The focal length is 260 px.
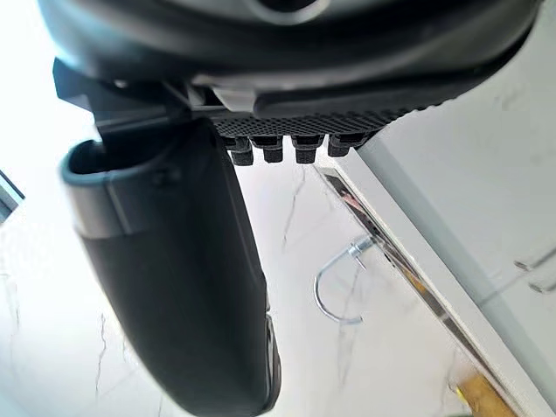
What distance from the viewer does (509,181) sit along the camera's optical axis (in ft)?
1.607

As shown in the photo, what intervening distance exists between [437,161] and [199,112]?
21.00 inches

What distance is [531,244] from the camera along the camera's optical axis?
501 millimetres

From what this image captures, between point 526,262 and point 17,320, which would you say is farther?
point 17,320

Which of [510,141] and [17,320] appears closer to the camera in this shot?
[510,141]

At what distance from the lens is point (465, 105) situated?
47.8cm

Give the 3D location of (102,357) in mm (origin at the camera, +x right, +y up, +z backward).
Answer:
(-717, -612, -1082)

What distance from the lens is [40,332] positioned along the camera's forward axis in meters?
1.083

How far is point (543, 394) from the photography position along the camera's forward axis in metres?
0.537

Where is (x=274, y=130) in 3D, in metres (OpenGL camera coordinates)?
(-0.002, 0.028, -0.097)

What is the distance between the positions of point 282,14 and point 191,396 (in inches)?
3.06

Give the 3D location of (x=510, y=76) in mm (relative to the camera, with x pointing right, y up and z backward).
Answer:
(420, 238, -470)

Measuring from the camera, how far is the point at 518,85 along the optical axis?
471 millimetres

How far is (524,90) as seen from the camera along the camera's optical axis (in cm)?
47.1

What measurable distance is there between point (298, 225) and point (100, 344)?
36.76 inches

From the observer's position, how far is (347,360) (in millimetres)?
1120

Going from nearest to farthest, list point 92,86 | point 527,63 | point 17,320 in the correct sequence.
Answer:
point 92,86 < point 527,63 < point 17,320

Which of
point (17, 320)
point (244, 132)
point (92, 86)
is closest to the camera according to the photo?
point (92, 86)

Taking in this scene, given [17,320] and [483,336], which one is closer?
[483,336]

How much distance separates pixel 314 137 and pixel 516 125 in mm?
563

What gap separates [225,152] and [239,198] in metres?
0.011

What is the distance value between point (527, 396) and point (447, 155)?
0.511 meters

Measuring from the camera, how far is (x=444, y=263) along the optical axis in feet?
1.671
